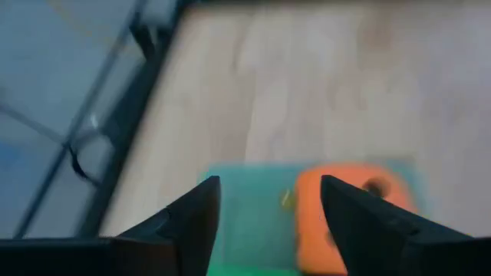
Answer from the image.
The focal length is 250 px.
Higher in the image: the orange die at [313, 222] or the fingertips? The fingertips
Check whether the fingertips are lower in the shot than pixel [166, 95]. Yes
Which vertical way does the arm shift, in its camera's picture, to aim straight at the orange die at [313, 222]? Down
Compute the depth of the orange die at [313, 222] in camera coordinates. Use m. 0.167 meters
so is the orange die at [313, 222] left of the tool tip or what No
